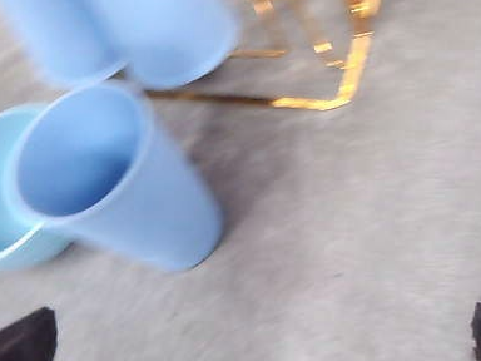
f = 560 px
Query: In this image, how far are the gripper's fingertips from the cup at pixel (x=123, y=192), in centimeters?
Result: 15.8
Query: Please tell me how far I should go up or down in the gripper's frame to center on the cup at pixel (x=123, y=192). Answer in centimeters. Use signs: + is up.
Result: -2.5
